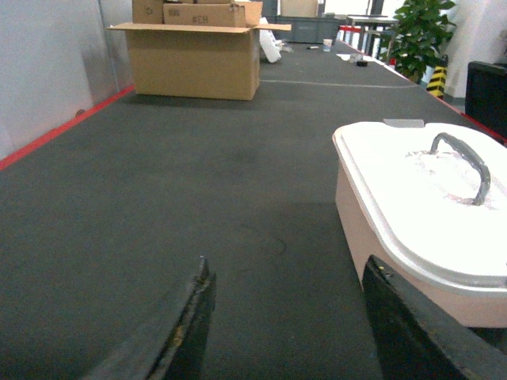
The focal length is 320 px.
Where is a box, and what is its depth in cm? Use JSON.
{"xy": [210, 15], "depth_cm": 107.8}
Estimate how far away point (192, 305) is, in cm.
8.0
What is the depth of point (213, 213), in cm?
58.0
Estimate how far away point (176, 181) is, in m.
0.676
